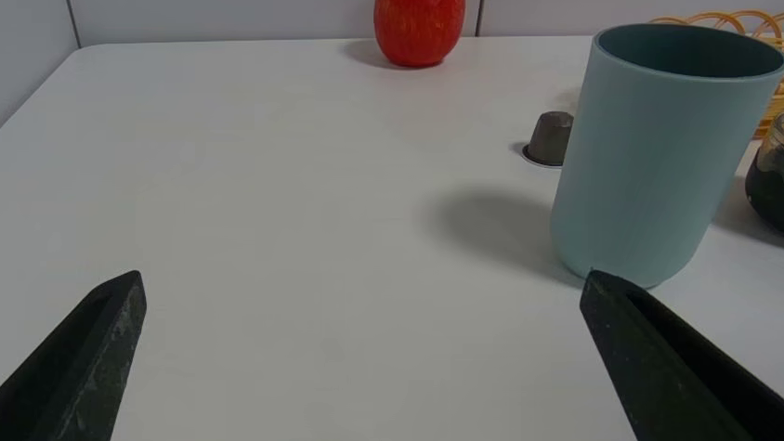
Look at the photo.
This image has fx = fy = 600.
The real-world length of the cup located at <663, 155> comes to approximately 119 mm.
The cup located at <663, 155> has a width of 69 mm.
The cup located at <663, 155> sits 232 mm from the camera.
